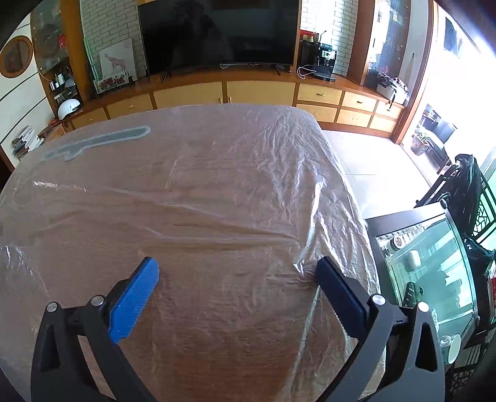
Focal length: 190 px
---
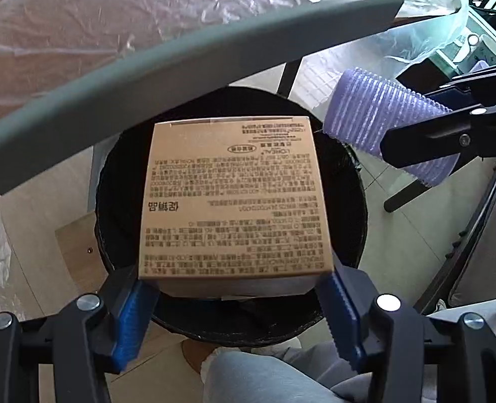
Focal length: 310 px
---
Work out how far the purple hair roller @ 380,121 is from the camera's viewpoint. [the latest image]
12.7 centimeters
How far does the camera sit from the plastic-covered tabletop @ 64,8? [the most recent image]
14.5 centimeters
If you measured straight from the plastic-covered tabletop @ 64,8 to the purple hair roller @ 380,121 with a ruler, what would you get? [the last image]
20.0 centimeters
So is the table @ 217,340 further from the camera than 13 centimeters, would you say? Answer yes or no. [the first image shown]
no
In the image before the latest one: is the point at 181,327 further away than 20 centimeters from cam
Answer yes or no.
no
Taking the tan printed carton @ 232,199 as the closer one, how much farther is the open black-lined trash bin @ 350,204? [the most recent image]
17.9 centimeters
